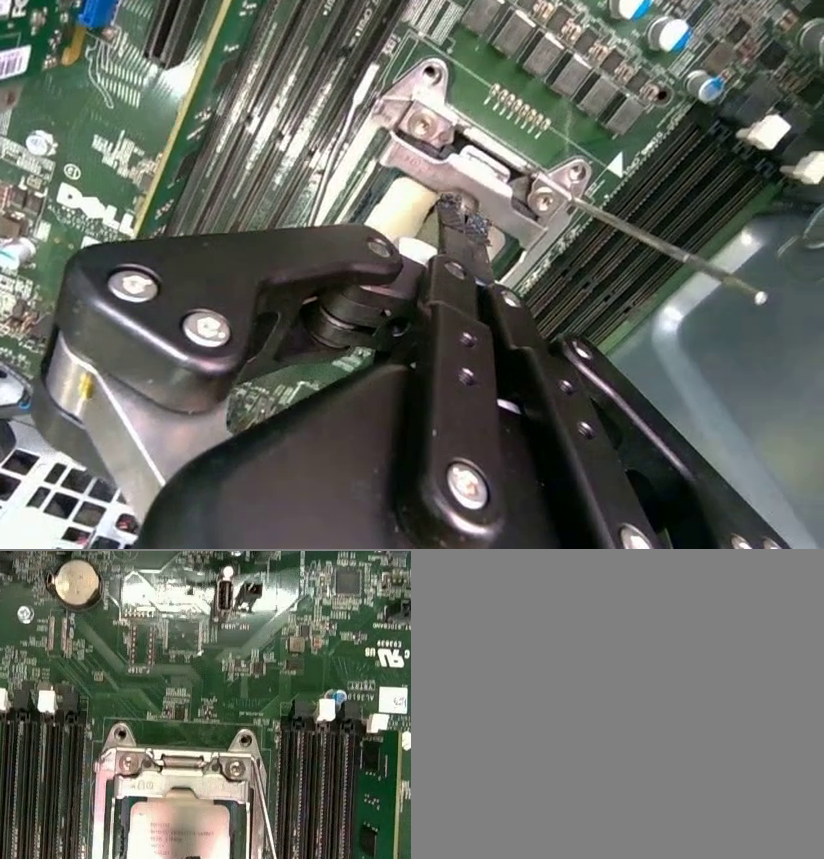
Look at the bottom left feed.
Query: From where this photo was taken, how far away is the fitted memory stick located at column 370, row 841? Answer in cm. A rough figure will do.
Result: 16 centimetres or so.
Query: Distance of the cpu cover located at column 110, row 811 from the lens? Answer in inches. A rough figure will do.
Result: Around 7 inches.
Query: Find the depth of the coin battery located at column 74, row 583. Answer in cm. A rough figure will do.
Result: Looks like 18 centimetres.
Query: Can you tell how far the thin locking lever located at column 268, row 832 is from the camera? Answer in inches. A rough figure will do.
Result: 7 inches.
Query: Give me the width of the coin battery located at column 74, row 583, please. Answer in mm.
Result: About 22 millimetres, judging by the image.
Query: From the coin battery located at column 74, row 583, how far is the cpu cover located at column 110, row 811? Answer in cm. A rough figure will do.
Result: Best guess: 10 centimetres.
